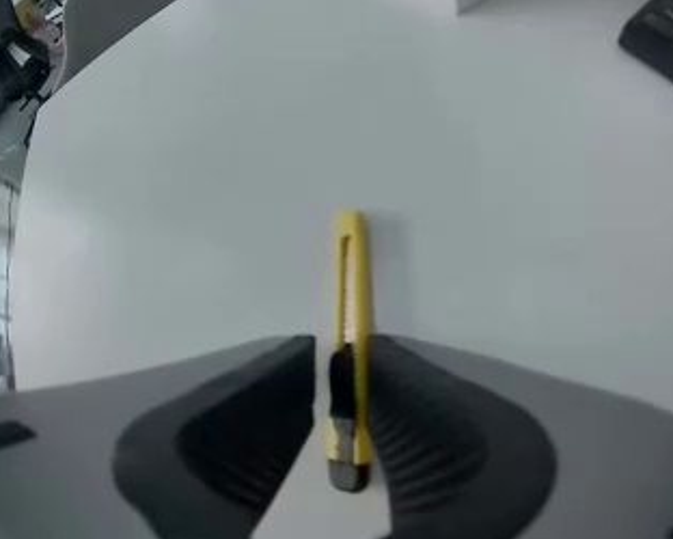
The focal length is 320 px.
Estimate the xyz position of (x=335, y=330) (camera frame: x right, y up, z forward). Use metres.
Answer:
(0.000, -0.023, 0.126)

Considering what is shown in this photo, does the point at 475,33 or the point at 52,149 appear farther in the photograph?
the point at 52,149

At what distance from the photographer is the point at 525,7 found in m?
0.141

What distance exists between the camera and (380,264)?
0.129 meters

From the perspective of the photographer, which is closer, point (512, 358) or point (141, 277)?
point (512, 358)

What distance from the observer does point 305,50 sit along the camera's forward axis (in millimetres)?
178

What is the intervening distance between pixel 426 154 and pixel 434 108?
27mm

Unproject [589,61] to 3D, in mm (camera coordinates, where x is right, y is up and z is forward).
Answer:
(136, 101, 121)

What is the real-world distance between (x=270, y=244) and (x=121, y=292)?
3.48 inches

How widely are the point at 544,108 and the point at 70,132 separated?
0.365 metres

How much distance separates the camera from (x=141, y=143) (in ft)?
0.635

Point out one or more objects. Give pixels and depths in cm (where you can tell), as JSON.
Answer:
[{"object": "slim yellow utility knife", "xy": [350, 326]}, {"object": "white table", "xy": [298, 115], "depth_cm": 16.2}]

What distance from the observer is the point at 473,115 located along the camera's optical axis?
0.133 m

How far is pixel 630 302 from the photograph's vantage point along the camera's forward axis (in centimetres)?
9.7

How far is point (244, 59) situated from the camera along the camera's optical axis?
19.2cm

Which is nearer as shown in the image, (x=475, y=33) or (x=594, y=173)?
(x=594, y=173)

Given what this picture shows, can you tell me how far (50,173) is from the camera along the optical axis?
0.220 m

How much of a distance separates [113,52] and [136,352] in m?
0.335
